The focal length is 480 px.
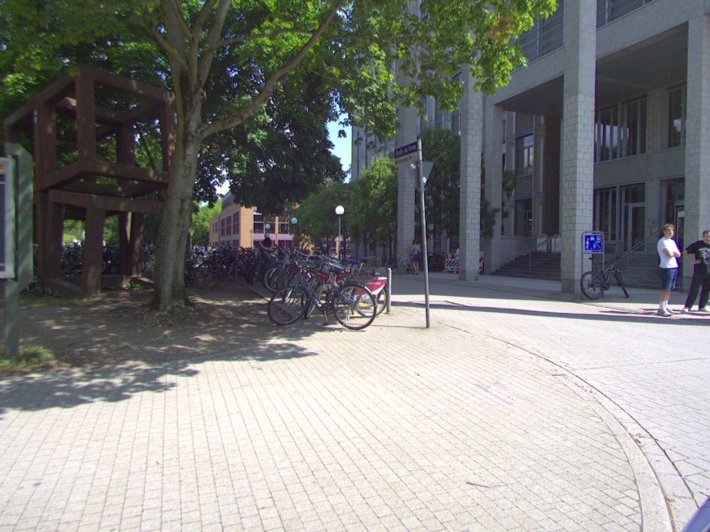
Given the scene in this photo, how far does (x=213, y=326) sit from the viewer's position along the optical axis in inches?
283

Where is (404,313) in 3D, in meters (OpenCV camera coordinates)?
(0.94, 0.86, 9.01)

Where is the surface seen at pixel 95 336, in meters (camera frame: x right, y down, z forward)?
(-3.41, 0.90, 6.22)

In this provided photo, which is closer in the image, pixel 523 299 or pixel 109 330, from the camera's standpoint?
pixel 109 330

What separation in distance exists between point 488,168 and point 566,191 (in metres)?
12.2

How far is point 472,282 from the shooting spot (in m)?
17.9

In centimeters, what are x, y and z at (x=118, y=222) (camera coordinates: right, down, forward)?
(-629, -112, 1257)

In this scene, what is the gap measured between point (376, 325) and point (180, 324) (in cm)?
301

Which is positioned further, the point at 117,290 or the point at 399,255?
the point at 399,255

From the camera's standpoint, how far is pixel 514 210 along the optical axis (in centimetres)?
3320

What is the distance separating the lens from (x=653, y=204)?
908 inches

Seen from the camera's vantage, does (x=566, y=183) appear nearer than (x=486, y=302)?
No

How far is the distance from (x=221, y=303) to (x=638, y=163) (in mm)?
22583

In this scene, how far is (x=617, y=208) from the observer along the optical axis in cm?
2571

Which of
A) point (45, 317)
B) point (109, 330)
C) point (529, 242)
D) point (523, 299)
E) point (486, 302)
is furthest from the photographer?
point (529, 242)

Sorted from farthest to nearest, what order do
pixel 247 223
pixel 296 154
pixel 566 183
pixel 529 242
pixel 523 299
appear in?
pixel 247 223 → pixel 529 242 → pixel 296 154 → pixel 566 183 → pixel 523 299

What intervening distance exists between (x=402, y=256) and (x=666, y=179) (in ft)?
42.6

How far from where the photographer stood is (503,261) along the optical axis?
26201 mm

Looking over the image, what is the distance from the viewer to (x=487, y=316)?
910cm

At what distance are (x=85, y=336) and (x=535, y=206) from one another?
1138 inches

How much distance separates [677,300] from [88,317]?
13266 mm

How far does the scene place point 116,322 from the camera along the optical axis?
704 centimetres

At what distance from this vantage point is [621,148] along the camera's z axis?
2464 cm
